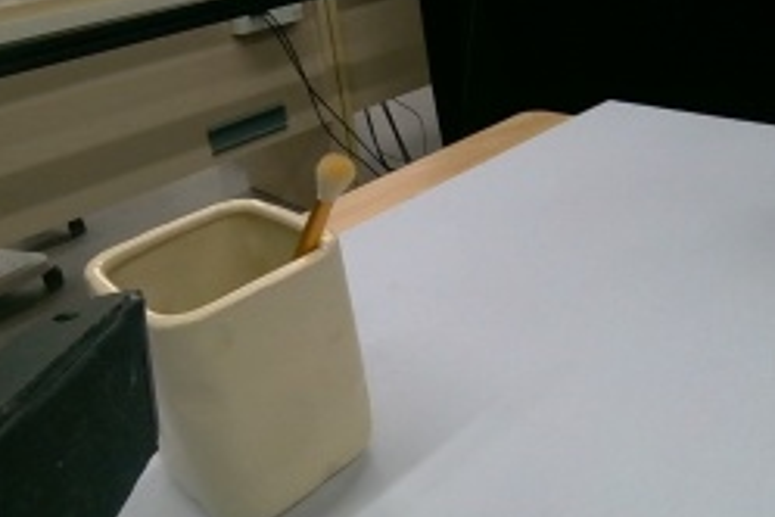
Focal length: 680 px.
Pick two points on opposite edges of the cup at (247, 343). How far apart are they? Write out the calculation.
Physical span ≈ 12.9 cm
Edge pixels: (192, 212), (311, 493)
Span in the image = √((311 - 192)² + (493 - 212)²) = 305 px
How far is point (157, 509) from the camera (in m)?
0.29
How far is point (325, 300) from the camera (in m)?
0.26
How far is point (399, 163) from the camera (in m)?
2.11
